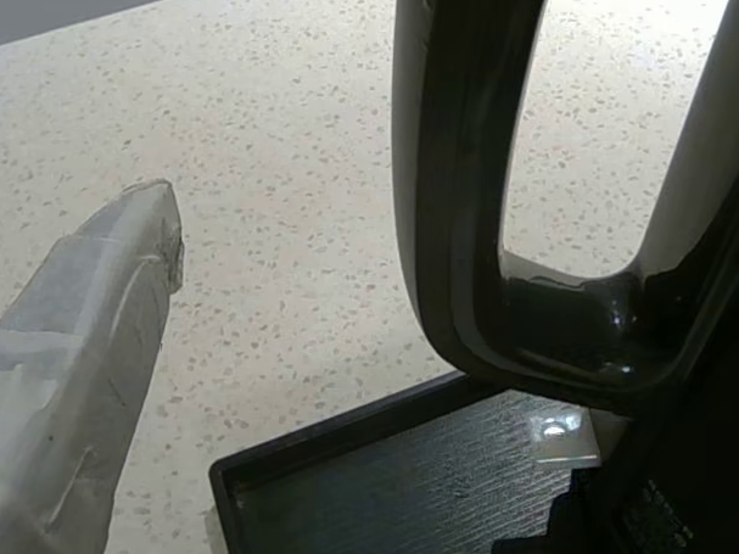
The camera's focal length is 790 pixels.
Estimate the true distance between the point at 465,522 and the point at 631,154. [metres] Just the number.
0.195

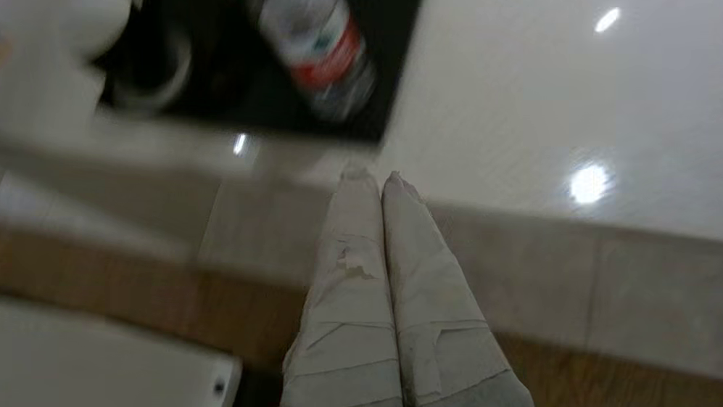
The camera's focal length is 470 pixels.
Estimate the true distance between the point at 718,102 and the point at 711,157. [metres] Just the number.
0.049

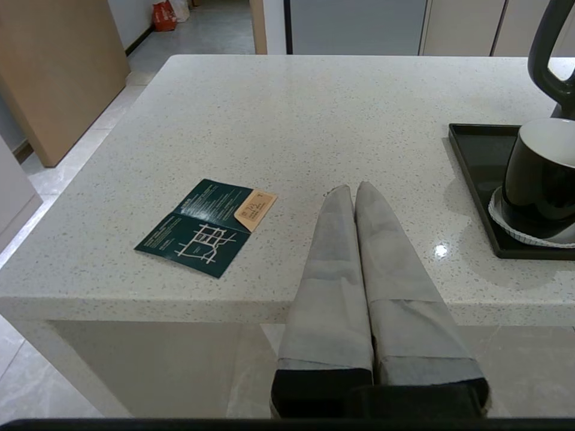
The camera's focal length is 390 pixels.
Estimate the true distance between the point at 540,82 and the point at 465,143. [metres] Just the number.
0.124

